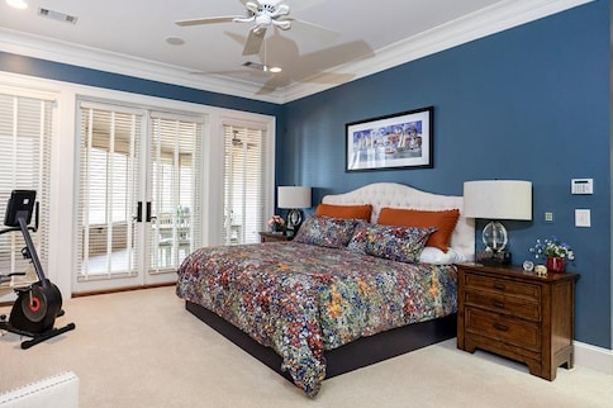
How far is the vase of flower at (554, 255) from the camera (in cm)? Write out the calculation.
Endpoints: (530, 254), (574, 254)
Actual span ≈ 33.7 cm
Apparent span = 574 - 530 = 44 px
Focal length ≈ 390 px
Depth = focal length * actual span / apparent span = 390 * 33.7 / 44 = 298.7 cm
